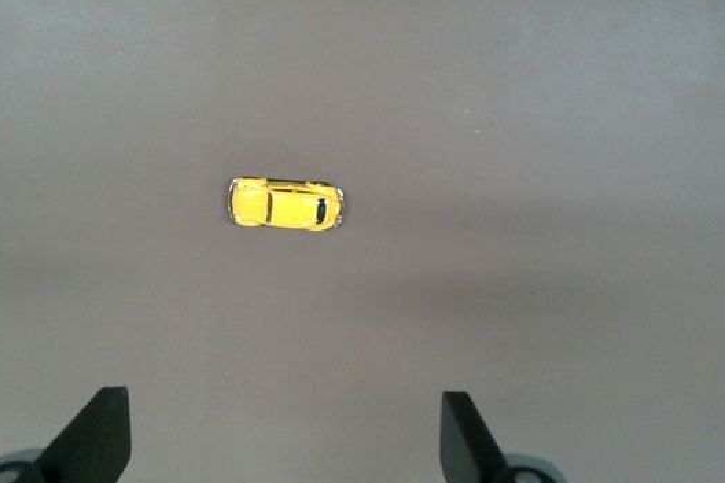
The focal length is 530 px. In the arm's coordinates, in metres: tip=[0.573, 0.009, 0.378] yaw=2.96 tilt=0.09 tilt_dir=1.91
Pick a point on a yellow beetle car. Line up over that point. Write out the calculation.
Yellow beetle car: pixel (258, 201)
Spot straight below the gripper: (292, 202)
Gap right in the picture ≈ -0.032 m
Gap up in the picture ≈ 0.000 m
Picture right, in the arm's axes = (cos(yaw), sin(yaw)) = (cos(2.96), sin(2.96)) = (-0.984, 0.181)
Picture up, in the arm's axes = (-sin(yaw), cos(yaw)) = (-0.181, -0.984)
Move = gap right × picture right + gap up × picture up = -0.032 × (-0.984, 0.181) + 0.000 × (-0.181, -0.984) = (0.031, -0.006) m
New position = tip + move = (0.573, 0.009) + (0.031, -0.006) = (0.604, 0.003) m
Length of the move = √(0.031² + (-0.006)²) = 0.032 m
Lined up to begin with (within 0.02 m)? 0.032 ≥ 0.02, so no
